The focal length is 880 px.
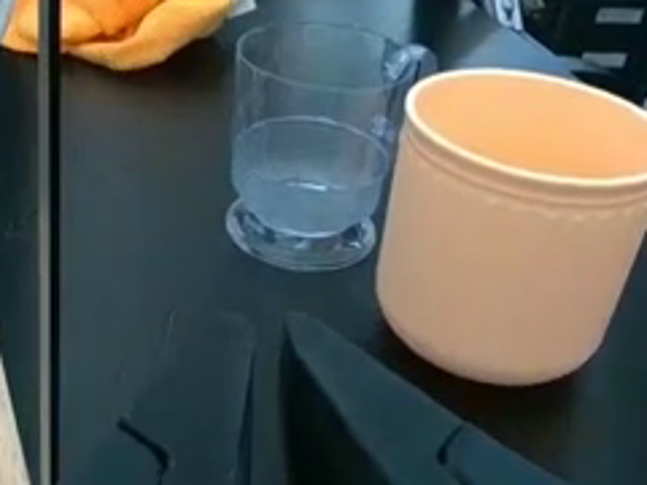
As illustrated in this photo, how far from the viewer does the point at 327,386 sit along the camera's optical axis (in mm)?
85

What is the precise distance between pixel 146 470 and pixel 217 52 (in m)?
0.51

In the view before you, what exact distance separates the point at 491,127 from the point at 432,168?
0.192ft

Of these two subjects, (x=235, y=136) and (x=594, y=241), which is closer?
(x=594, y=241)

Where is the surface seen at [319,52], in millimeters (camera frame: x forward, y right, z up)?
(383, -3, 83)

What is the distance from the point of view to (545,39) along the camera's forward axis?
81.8cm

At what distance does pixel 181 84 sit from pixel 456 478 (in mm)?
464

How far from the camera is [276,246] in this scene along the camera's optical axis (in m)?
0.37

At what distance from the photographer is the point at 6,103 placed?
45.6 cm

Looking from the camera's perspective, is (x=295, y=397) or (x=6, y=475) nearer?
(x=295, y=397)

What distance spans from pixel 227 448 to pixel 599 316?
0.852ft

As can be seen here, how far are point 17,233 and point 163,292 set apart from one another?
0.238 ft

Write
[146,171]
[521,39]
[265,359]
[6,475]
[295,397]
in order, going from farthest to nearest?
[521,39], [146,171], [265,359], [6,475], [295,397]

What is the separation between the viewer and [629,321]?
37.5cm

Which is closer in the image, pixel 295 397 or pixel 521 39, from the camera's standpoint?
pixel 295 397

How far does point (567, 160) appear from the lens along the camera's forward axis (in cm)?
33.1

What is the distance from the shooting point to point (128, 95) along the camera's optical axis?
485mm

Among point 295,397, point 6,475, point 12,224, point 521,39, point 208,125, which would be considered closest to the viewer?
point 295,397

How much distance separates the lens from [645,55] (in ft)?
2.81

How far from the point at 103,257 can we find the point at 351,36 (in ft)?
0.47

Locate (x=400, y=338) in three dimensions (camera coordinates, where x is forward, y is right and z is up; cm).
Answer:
(33.8, 2.7, -3.6)

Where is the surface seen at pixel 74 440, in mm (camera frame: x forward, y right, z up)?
(266, -78, -62)

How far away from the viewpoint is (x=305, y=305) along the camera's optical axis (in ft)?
1.13
